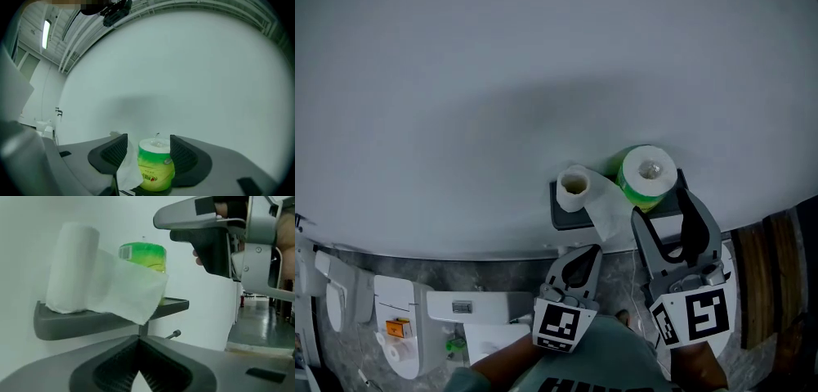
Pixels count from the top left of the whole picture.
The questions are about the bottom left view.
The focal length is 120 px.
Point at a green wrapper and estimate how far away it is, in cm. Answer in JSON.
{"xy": [142, 254], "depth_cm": 18.4}
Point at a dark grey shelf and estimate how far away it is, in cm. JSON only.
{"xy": [66, 321], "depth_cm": 9.4}
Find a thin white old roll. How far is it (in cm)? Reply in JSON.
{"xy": [71, 269], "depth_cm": 11.9}
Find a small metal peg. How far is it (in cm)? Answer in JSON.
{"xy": [175, 334], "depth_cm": 27.3}
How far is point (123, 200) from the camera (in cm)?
25.5
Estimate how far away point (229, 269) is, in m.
0.155
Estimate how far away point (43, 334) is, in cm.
8.2
